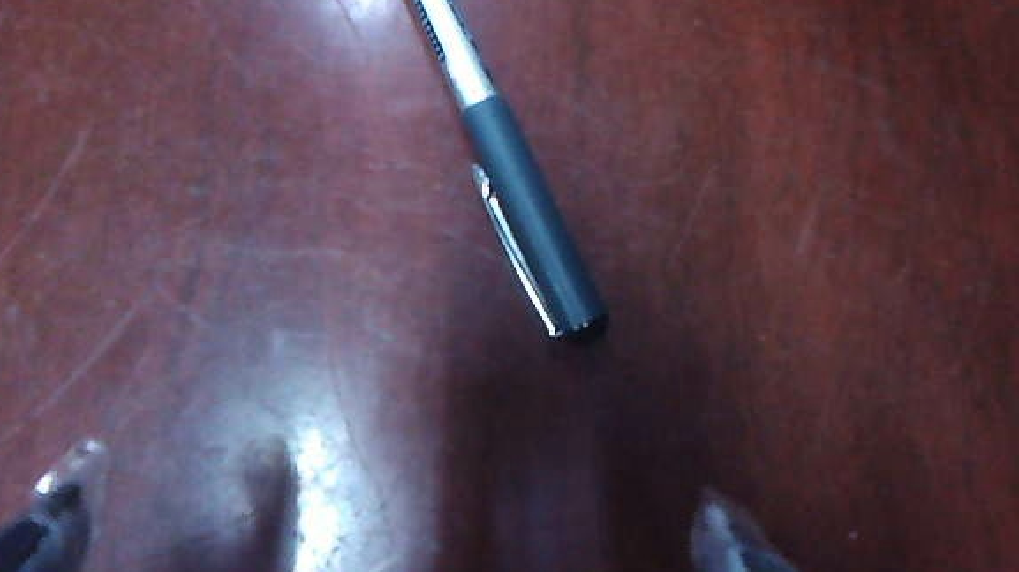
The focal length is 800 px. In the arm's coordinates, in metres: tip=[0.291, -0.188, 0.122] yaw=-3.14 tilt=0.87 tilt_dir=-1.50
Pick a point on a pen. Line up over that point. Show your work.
Pen: pixel (511, 184)
Where the gripper would land: (447, 517)
Offset right in the image ≈ 0.013 m
Offset up in the image ≈ 0.070 m
Image right, in the arm's axes = (cos(yaw), sin(yaw)) = (cos(-3.14), sin(-3.14)) = (-1.000, -0.002)
Image up, in the arm's axes = (-sin(yaw), cos(yaw)) = (0.002, -1.000)
Move = offset right · image right + offset up · image up = 0.013 · (-1.000, -0.002) + 0.070 · (0.002, -1.000) = (-0.013, -0.070) m
Target = tip + move = (0.291, -0.188) + (-0.013, -0.070) = (0.278, -0.258) m
Distance to move = √((-0.013)² + (-0.070)²) = 0.071 m
Lined up before the move (within 0.02 m)? 0.071 ≥ 0.02, so no
